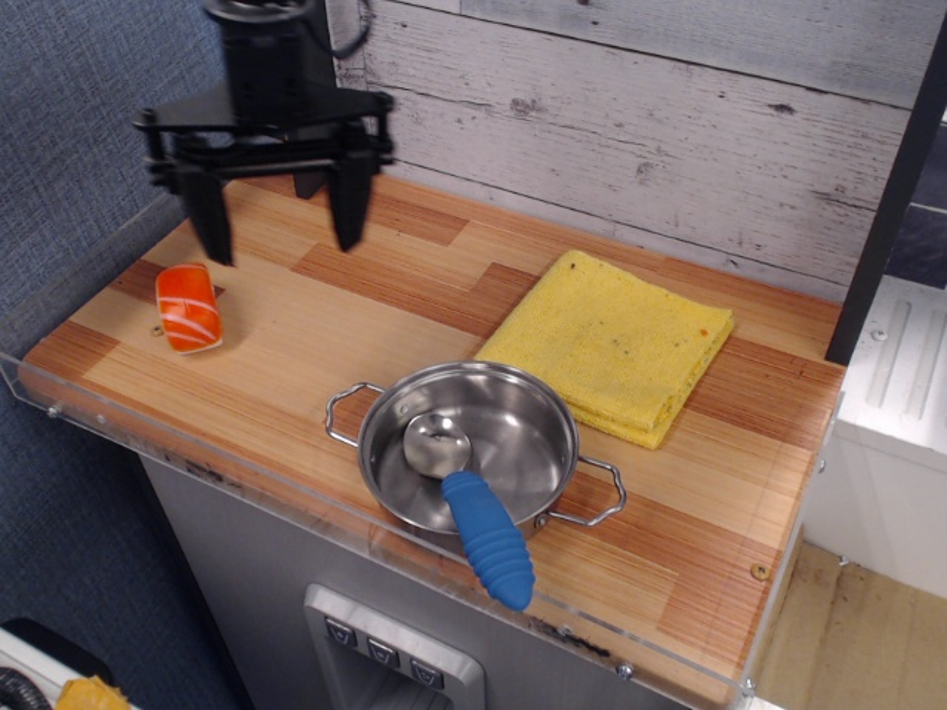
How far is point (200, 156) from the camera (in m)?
0.36
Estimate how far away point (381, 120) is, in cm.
37.6
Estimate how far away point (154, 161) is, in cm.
36.1
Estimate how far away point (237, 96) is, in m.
0.34
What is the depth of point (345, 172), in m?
0.37
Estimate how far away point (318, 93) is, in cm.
37.3
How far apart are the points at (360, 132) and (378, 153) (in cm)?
1.3
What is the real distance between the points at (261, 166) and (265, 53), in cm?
5.2
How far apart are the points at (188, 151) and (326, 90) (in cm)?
6.2
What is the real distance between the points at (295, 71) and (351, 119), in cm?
4.3
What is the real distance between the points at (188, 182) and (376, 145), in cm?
7.8
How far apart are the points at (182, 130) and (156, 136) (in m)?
0.01
